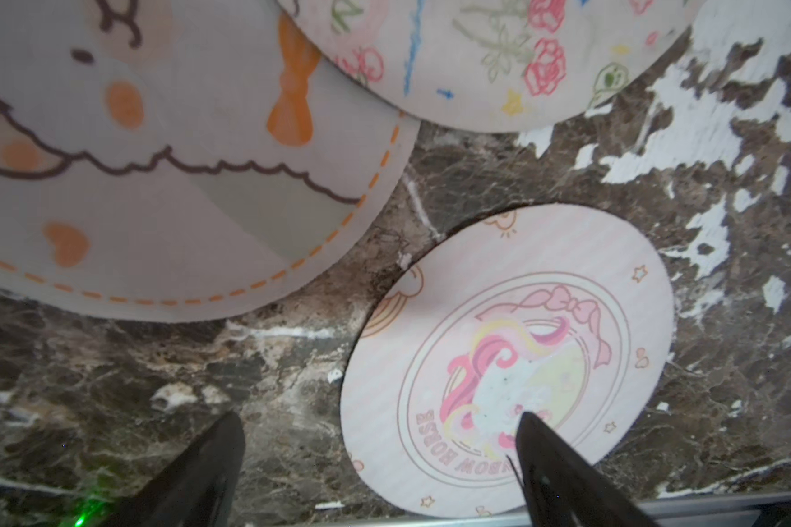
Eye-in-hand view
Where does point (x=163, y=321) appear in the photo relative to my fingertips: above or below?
above
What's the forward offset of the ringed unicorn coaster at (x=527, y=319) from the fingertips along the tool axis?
5.1 cm
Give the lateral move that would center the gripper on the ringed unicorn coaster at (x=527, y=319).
right 6.8 cm
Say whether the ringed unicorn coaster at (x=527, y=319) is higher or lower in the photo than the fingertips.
higher
